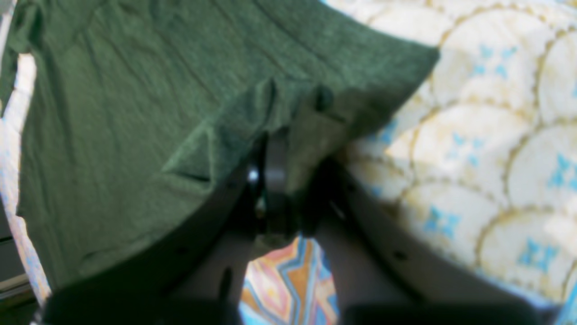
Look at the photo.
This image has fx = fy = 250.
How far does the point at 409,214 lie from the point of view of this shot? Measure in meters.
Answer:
Depth: 0.10 meters.
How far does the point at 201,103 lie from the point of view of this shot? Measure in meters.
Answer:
Depth: 0.14 meters.
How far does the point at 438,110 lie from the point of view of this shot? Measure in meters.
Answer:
Depth: 0.09 meters.
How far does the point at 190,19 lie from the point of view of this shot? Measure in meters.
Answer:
Depth: 0.14 meters.
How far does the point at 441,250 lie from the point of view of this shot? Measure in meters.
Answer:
Depth: 0.09 meters.
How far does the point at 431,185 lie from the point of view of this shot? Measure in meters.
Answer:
Depth: 0.09 meters.
